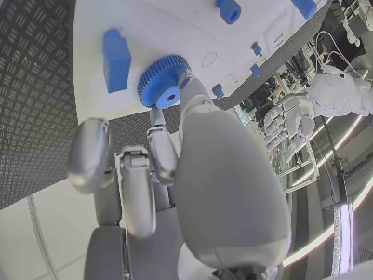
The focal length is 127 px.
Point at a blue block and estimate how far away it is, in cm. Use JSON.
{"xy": [115, 59], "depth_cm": 5.1}
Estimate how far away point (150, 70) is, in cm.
10.7
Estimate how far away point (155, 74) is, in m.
0.11
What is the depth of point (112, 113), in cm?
12.9
